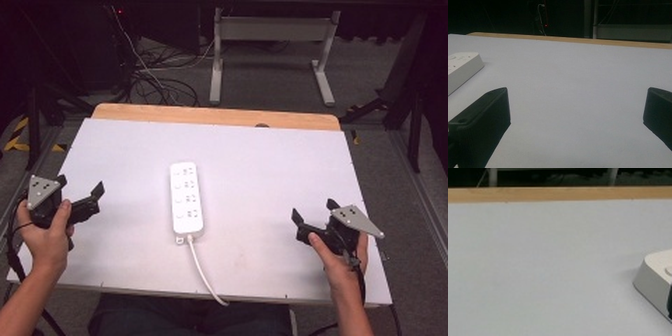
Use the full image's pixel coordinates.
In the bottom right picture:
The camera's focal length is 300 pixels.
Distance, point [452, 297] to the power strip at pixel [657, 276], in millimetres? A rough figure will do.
~190 mm
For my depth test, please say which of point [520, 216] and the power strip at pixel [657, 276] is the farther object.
point [520, 216]
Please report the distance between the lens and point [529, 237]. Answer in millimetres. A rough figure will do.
~373 mm
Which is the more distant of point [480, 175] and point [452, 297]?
point [480, 175]
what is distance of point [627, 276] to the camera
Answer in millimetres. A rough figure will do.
~331 mm
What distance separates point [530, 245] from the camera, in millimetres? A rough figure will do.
~357 mm
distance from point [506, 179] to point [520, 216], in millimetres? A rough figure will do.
~1719 mm
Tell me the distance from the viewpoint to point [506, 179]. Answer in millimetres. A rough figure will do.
~2045 mm
